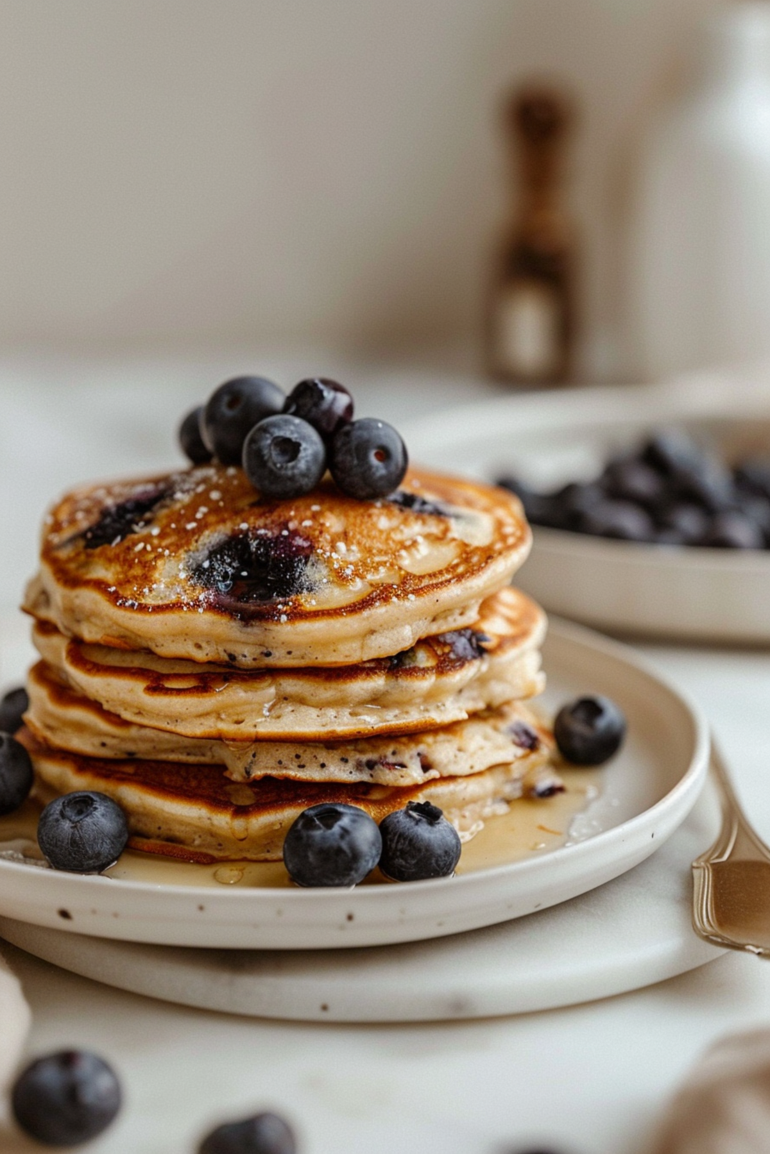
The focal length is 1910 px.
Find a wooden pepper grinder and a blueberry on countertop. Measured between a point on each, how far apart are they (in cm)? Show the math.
Wooden pepper grinder: pixel (536, 253), depth ≈ 88.0 cm
Blueberry on countertop: pixel (332, 846), depth ≈ 33.4 cm
Difference in the image plane ≈ 21.1 cm
Depth difference = 88.0 - 33.4 = 54.6 cm
Straight-line distance = √(difference in the image plane² + depth difference²) = √(21.1² + 54.6²) = 58.5 cm
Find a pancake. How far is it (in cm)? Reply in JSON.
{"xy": [258, 802], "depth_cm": 35.8}
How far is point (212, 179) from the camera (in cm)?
94.1
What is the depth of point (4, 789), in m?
0.368
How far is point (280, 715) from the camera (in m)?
0.355
